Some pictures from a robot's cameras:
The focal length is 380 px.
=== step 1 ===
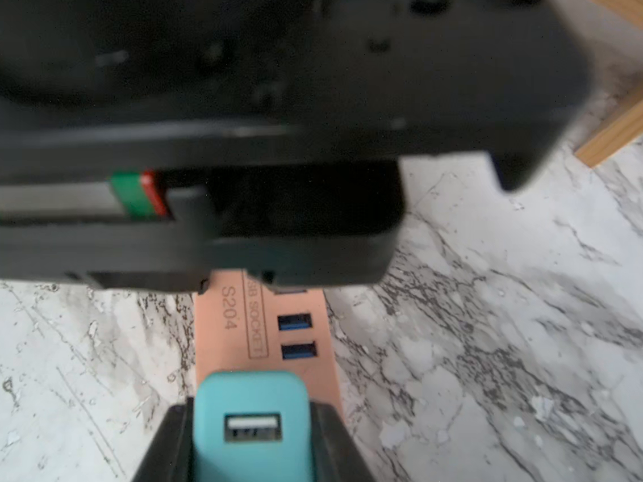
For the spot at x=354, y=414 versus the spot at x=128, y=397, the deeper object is the spot at x=354, y=414.
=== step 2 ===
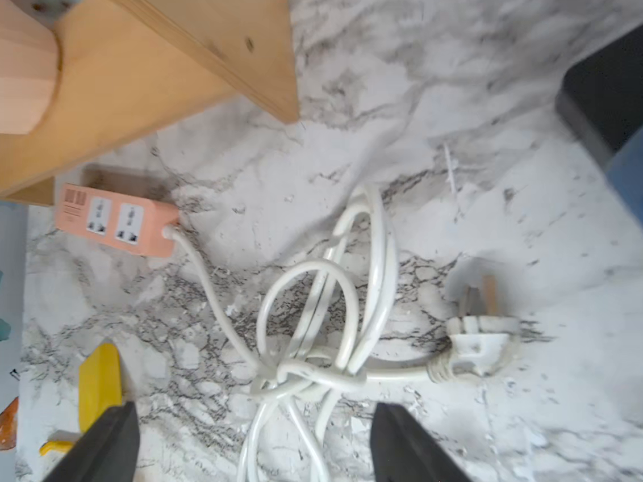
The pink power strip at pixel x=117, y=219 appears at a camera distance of 32.9 cm.
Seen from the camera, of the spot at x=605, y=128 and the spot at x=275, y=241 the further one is the spot at x=275, y=241.
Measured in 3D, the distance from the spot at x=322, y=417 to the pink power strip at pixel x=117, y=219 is 23.6 cm.
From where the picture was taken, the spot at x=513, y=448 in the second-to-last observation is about 17.7 cm away.
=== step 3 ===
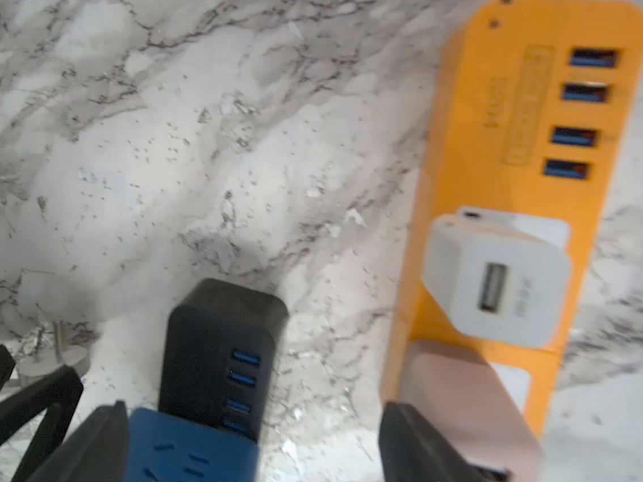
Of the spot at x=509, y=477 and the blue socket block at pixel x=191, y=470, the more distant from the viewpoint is the blue socket block at pixel x=191, y=470.
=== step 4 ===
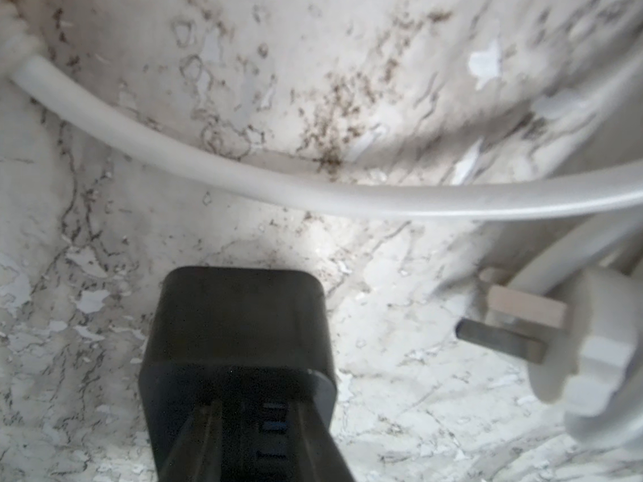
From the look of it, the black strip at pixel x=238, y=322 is 9.5 cm from the camera.
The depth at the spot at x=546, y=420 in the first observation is 18.5 cm.
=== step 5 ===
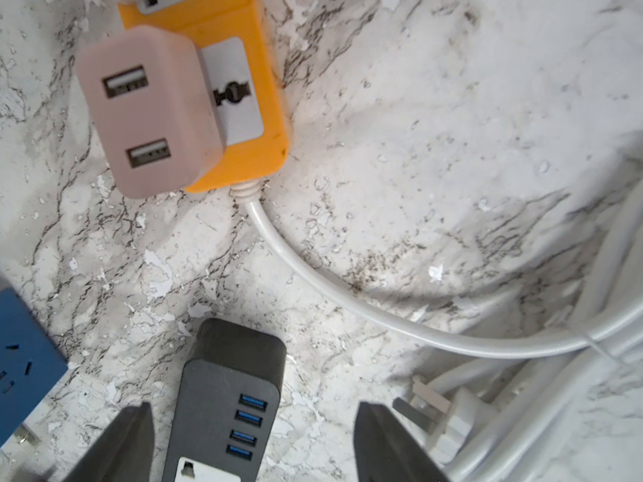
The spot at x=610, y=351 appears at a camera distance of 17.5 cm.
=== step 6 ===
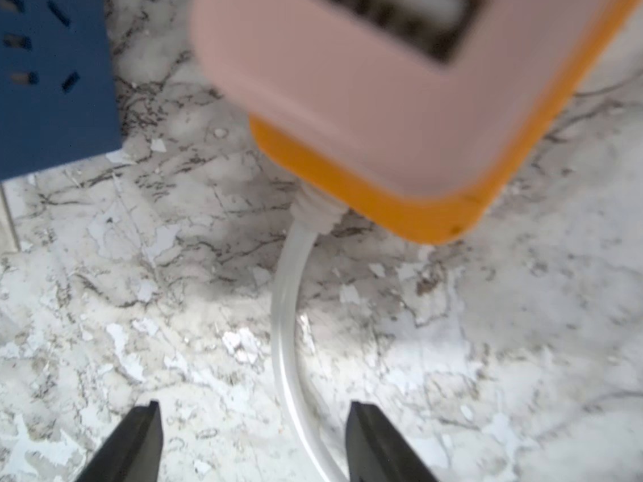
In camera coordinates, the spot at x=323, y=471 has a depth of 13.6 cm.
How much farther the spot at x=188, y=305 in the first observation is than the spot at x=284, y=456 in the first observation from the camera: 8.0 cm.
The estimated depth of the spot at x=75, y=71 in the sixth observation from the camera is 7.9 cm.
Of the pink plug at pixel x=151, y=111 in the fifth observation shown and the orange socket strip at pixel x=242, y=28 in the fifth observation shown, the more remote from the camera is the orange socket strip.
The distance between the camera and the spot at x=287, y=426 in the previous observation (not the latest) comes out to 22.9 cm.
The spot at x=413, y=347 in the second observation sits 26.2 cm from the camera.
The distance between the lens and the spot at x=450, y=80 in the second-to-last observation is 16.5 cm.
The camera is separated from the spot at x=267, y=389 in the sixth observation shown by 13.0 cm.
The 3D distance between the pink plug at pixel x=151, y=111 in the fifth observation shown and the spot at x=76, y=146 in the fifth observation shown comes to 10.7 cm.
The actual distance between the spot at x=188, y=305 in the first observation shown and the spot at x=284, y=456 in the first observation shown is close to 9.6 cm.
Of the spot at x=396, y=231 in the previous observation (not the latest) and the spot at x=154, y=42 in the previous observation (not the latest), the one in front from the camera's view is the spot at x=154, y=42 in the previous observation (not the latest).
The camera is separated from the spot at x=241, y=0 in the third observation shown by 15.7 cm.
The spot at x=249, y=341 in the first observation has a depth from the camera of 13.3 cm.
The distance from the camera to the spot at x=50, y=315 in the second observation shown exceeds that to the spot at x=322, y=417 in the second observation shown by 13.9 cm.
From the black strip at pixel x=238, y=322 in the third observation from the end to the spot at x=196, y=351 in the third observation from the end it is 1.2 cm.
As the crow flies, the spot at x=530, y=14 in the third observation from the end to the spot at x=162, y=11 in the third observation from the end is 7.3 cm.
